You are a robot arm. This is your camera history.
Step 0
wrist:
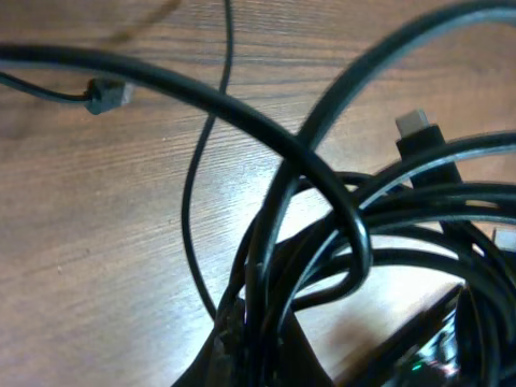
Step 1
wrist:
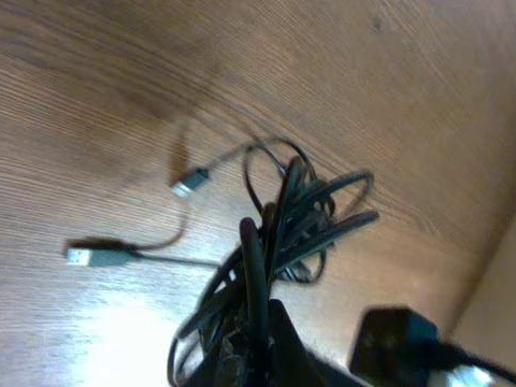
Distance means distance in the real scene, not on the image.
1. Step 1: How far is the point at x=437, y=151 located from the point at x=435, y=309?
14.8 inches
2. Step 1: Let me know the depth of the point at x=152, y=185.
10.0 inches
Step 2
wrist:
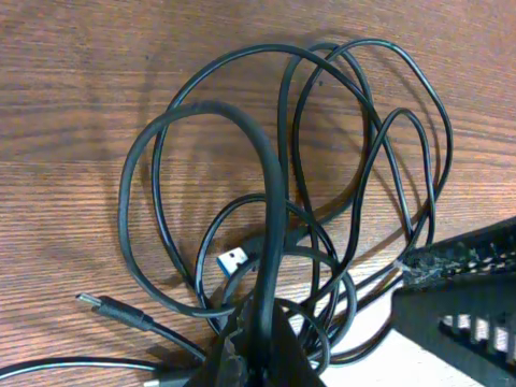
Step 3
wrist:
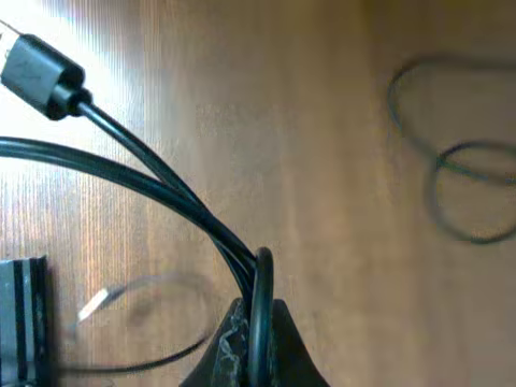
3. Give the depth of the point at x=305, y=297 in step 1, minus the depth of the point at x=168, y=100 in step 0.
9.0 inches
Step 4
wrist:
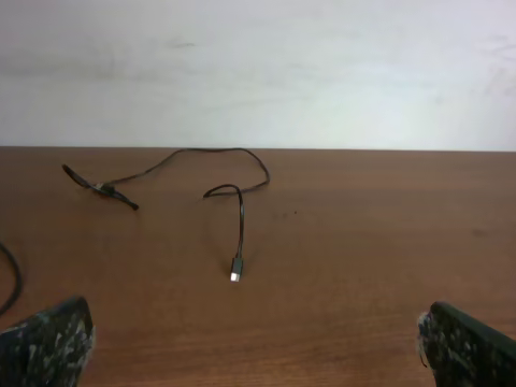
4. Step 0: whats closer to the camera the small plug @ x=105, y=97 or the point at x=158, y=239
the small plug @ x=105, y=97
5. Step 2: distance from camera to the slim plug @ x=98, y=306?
5.7 inches
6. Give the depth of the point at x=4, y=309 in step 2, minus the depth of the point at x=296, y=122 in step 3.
-8.0 inches
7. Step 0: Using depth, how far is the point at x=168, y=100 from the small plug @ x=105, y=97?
1.3 inches
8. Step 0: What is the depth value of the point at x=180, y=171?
7.8 inches
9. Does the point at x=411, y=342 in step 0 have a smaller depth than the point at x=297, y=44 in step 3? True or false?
false
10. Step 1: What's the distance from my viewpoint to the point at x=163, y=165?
9.9 inches
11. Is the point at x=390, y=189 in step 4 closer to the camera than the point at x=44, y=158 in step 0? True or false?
false
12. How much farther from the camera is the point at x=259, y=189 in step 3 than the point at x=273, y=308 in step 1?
9.4 inches
